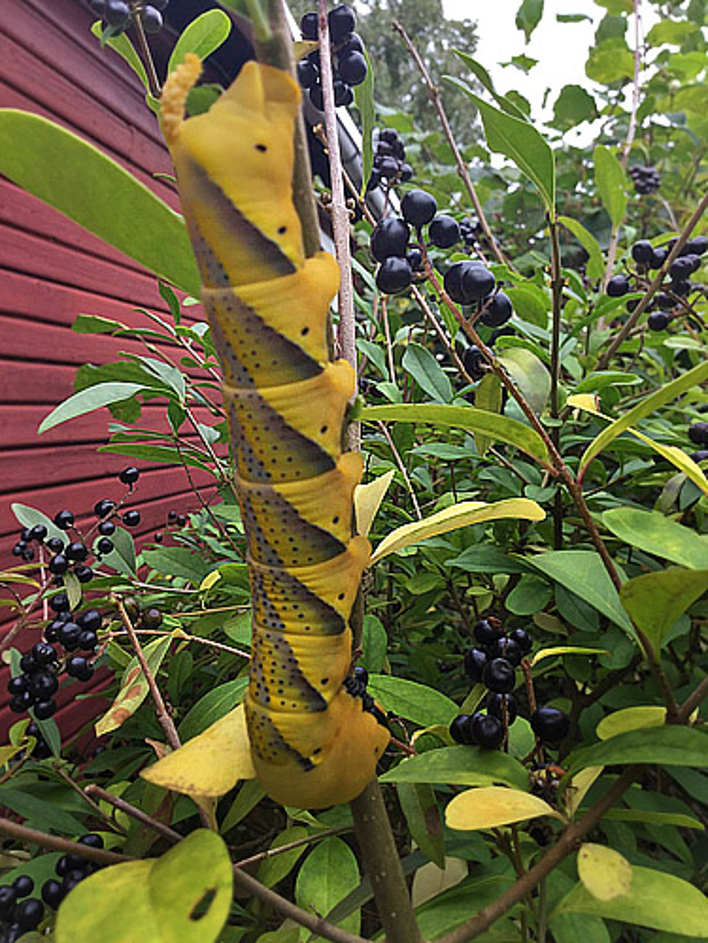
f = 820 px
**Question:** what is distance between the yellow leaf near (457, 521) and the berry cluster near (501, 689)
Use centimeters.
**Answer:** About 4.4 cm apart.

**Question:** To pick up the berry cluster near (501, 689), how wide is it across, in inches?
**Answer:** Somewhere near 1.2 in.

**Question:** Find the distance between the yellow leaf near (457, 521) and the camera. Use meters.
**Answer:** Looks like 0.181 m.

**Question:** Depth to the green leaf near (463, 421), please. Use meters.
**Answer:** Its depth is about 0.185 m.

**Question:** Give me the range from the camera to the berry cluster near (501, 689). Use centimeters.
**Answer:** That's 19.4 cm.

